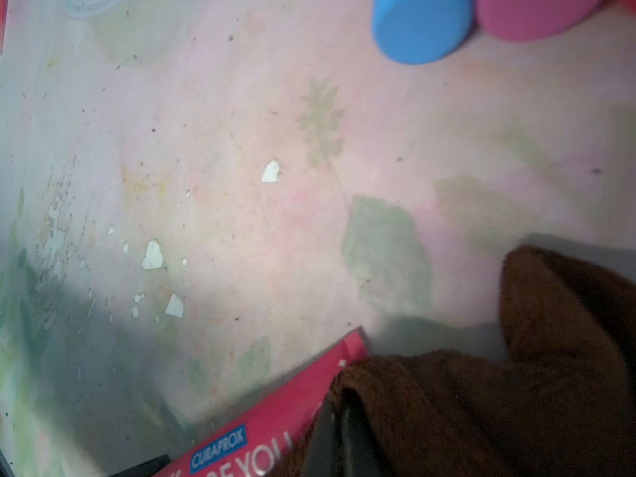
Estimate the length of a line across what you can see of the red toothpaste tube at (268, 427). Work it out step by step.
True size ≈ 2.3 cm
Edges: (253, 407), (286, 452)
Apparent size = √((286 - 253)² + (452 - 407)²) = 56 px
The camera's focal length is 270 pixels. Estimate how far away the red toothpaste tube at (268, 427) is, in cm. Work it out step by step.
Depth = focal length × true size / apparent size = 270 × 2.3 / 56 = 11.1 cm
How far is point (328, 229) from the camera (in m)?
0.12
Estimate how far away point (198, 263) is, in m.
0.15
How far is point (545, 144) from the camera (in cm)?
8.2
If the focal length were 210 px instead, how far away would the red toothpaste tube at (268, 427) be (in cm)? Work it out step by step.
Depth = focal length × true size / apparent size = 210 × 2.3 / 56 = 8.6 cm
